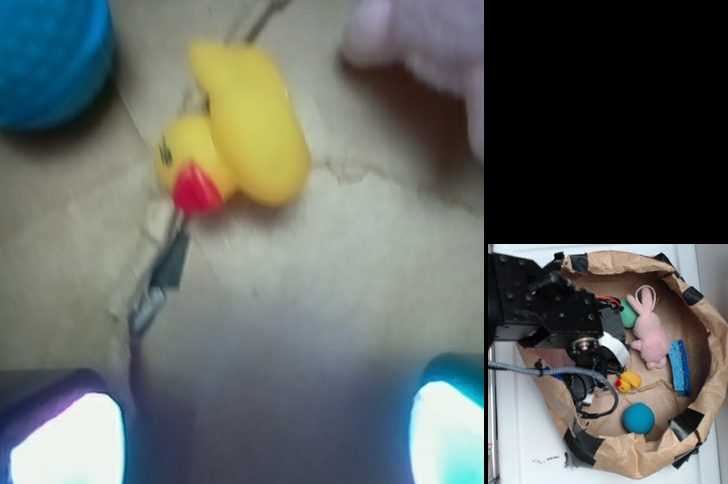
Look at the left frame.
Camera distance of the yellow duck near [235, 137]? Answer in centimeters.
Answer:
7.5 cm
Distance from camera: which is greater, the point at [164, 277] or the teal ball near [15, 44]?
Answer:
The point at [164, 277]
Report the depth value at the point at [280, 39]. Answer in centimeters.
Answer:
9.4 cm
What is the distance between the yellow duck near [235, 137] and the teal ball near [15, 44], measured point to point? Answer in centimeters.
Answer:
4.4 cm
